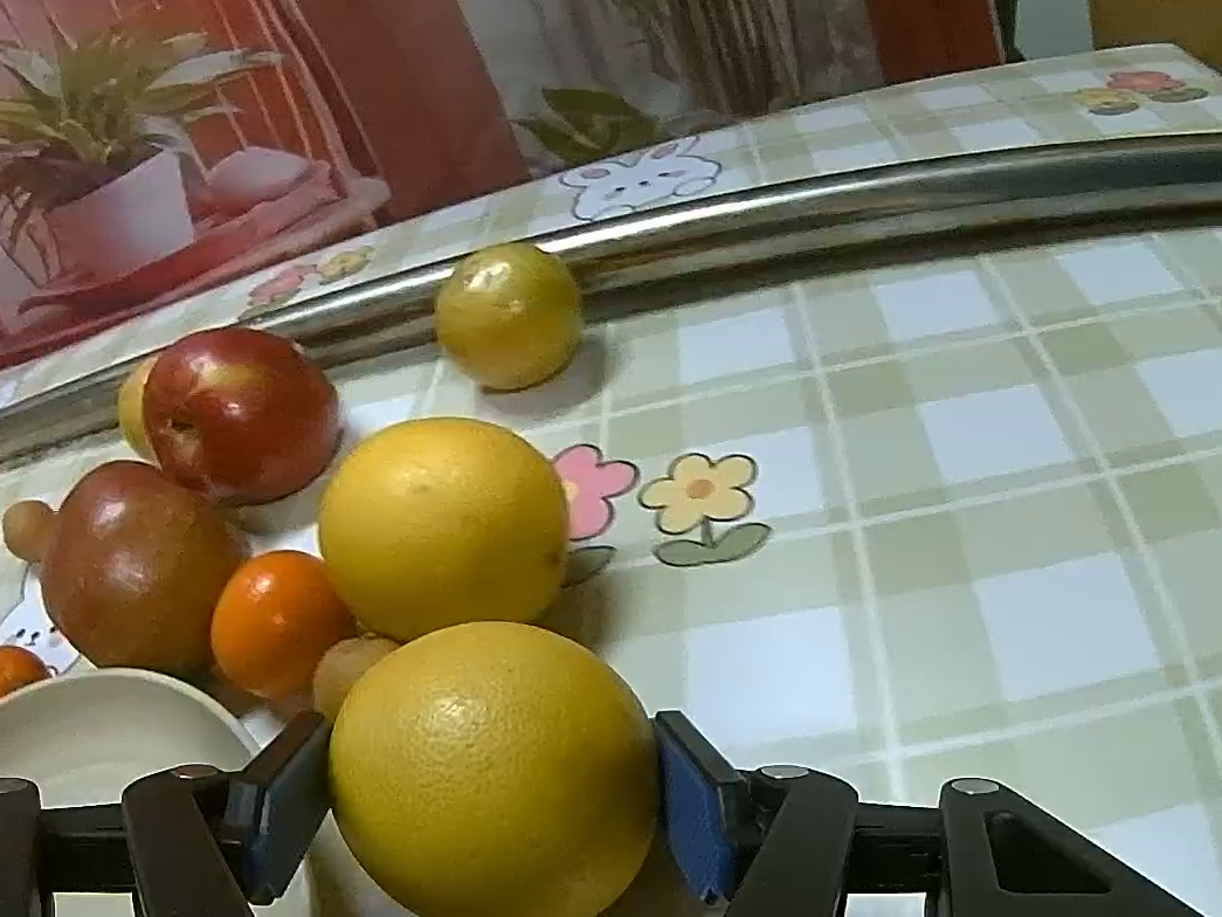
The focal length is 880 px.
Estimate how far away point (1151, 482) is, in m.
0.175
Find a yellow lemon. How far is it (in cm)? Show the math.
Location: (508, 309)
Edges: (435, 316), (581, 316)
Size in the image = 581 - 435 = 146 px
Real size: about 4.8 cm
Distance = focal length * real size / size in the image = 880 * 4.8 / 146 = 28.9 cm
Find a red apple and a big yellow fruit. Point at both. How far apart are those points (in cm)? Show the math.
Red apple: pixel (241, 420), depth: about 27.6 cm
Big yellow fruit: pixel (495, 790), depth: about 11.6 cm
Gap in the image plane: about 10.9 cm
Depth gap = 27.6 - 11.6 = 16.0 cm
Total distance = sqrt(gap in the image plane^2 + depth gap^2) = sqrt(10.9^2 + 16.0^2) = 19.4 cm
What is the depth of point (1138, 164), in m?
0.227
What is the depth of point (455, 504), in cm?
19.5
